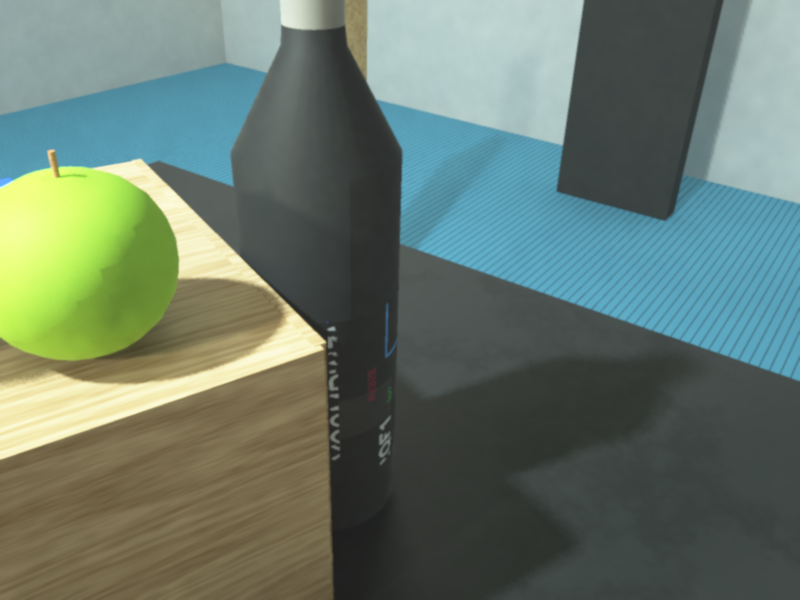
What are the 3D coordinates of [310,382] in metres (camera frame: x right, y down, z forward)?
(-0.039, 0.035, 0.321)

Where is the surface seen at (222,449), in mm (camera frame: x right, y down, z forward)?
(-74, 62, 310)

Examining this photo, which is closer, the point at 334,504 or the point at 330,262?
the point at 330,262

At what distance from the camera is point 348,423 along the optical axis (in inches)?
16.77

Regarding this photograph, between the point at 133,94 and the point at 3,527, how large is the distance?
4295 mm

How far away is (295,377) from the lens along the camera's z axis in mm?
315

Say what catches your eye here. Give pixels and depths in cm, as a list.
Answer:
- bottle (329, 235): 36.2 cm

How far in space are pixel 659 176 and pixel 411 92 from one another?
5.425 feet

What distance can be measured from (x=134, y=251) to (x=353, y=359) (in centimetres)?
15.6

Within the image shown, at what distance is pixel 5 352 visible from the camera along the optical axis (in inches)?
12.16

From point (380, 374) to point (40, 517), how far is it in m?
0.197

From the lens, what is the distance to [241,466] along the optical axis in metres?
0.320

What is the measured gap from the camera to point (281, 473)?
33.6cm

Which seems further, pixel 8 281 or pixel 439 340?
pixel 439 340

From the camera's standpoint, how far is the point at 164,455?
29.4 centimetres

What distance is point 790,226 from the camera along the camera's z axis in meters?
2.877

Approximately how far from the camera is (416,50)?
3.907 metres

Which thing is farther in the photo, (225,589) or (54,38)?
(54,38)
